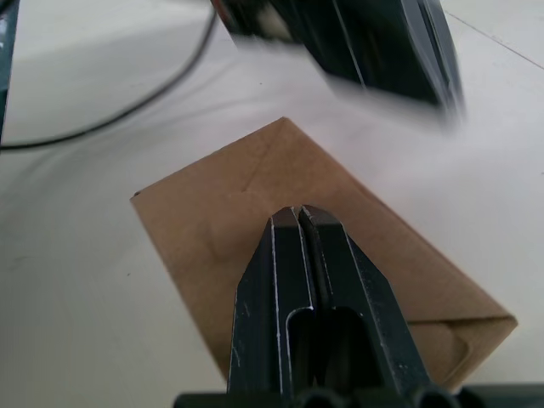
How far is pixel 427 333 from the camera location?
0.266ft

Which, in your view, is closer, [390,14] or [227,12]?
[390,14]

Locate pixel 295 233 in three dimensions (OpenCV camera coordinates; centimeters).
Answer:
(0.5, 0.7, 7.8)

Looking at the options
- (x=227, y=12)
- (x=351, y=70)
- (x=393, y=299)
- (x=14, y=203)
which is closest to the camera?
(x=393, y=299)

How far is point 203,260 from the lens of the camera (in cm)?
10.3

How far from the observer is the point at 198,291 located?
9.7 centimetres

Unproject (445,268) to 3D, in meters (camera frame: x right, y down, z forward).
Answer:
(0.047, 0.018, 0.089)

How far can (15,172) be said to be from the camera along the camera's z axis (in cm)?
22.0

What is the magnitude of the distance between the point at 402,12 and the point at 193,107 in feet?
0.612

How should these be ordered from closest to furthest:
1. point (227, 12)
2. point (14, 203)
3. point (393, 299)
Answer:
1. point (393, 299)
2. point (227, 12)
3. point (14, 203)

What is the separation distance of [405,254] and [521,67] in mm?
224

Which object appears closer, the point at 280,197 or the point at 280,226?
the point at 280,226

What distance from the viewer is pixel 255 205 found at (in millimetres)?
112

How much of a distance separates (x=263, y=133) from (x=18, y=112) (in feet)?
0.799

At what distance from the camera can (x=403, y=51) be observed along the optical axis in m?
0.078

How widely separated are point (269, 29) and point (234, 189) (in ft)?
0.197

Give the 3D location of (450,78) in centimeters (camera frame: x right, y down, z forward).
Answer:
(4.4, -3.1, 8.2)

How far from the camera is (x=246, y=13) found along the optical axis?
0.119 m

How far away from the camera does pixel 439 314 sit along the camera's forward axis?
8.3 centimetres

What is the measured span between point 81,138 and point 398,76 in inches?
8.86

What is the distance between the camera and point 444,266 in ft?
0.295

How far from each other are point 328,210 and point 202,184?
0.148 feet
